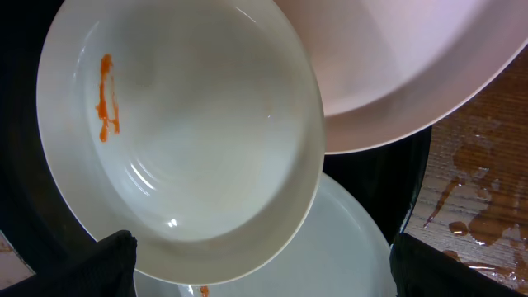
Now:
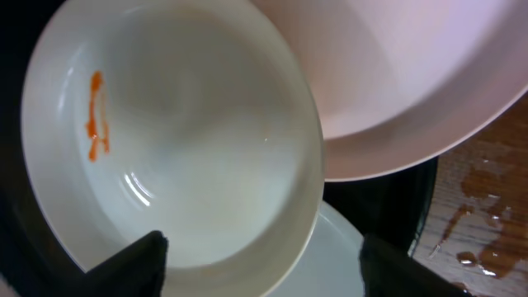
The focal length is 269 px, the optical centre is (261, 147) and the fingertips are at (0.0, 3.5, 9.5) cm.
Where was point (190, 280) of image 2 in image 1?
[195, 253]
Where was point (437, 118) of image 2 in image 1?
[431, 91]
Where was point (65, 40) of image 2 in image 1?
[76, 23]
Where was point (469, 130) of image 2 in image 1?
[463, 98]
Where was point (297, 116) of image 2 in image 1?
[300, 92]
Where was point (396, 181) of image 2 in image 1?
[393, 154]
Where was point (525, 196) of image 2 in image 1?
[512, 168]
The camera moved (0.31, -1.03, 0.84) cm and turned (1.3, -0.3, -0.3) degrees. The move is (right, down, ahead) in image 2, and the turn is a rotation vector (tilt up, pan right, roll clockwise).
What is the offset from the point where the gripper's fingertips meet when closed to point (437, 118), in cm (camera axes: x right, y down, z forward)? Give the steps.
Match in image 1: (431, 91)
Lens distortion: small
Corrected for the turn = (431, 91) rotated by (-1.3, 0.3, 0.3) degrees = (432, 98)
Parallax in y = 98 − 118 = -20 px
Pixels from centre = 98 − 147 = -49 px
Depth = (focal length × move down − pixels from centre × move ahead) / parallax = (269 × (-1.03) − (-49) × 0.84) / (-20) = (-277.07 − (-41.16)) / (-20) = -235.91 / (-20) = 11.8 cm
Right of the camera = (x − centre x) × depth / focal length = (437 − 261) × 11.8 / 269 = 7.7 cm
Down from the camera = (y − centre y) × depth / focal length = (118 − 147) × 11.8 / 269 = -1.3 cm
From the fingertips = (right, down, depth) − fingertips = (7.7, -1.3, 11.8) − (0.0, 3.5, 9.5) = (7.7, -4.8, 2.3) cm
Between the fingers? no
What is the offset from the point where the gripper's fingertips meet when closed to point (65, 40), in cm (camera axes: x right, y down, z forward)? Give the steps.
Match in image 1: (76, 23)
Lens distortion: small
Corrected for the turn = (76, 23) rotated by (-1.3, 0.3, 0.3) degrees = (81, 30)
Parallax in x = 81 − 65 = 16 px
Pixels from centre = 81 − 261 = -180 px
Depth = (focal length × move right − pixels from centre × move ahead) / parallax = (269 × 0.31 − (-180) × 0.84) / 16 = (83.39 − (-151.2)) / 16 = 234.59 / 16 = 14.7 cm
Right of the camera ≈ -10.9 cm
Down from the camera ≈ -5.9 cm
From the fingertips = (right, down, depth) − fingertips = (-10.9, -5.9, 14.7) − (0.0, 3.5, 9.5) = (-10.9, -9.4, 5.2) cm
Between the fingers? no
